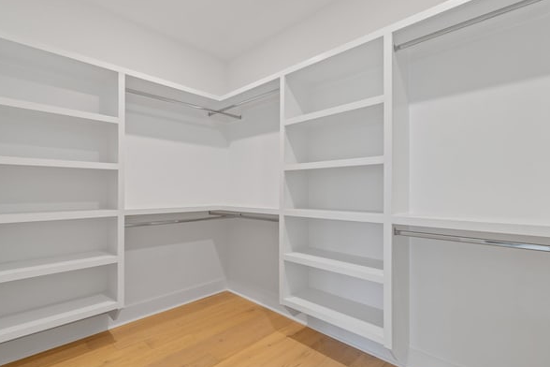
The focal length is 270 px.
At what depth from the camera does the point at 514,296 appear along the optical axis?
1382mm

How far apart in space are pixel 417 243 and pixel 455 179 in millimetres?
447

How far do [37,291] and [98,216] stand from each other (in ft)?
2.23

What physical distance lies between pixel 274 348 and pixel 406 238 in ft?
3.96

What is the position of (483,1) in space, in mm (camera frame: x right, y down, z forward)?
(944, -825, 1245)

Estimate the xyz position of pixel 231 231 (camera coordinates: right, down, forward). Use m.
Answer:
(-0.50, 0.56, 3.04)

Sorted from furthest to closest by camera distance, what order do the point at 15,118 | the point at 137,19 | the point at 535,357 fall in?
the point at 137,19 → the point at 15,118 → the point at 535,357

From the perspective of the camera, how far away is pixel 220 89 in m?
3.07

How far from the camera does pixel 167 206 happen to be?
253cm

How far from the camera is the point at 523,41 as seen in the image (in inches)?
54.2

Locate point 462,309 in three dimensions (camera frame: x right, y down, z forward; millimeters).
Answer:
(1078, 726, 1534)

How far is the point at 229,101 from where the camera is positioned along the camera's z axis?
8.65 feet

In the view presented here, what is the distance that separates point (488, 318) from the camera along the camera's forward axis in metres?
1.45

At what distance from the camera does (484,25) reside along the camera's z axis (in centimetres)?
143

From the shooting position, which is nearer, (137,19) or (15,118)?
(15,118)

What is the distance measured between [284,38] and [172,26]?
1.04m

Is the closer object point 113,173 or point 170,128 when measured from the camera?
point 113,173

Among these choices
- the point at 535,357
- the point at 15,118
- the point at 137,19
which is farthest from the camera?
the point at 137,19

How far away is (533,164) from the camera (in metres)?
1.34

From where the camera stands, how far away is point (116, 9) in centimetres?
223

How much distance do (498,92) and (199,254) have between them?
2.71 m

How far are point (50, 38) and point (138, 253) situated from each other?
179 centimetres

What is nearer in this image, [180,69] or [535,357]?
[535,357]
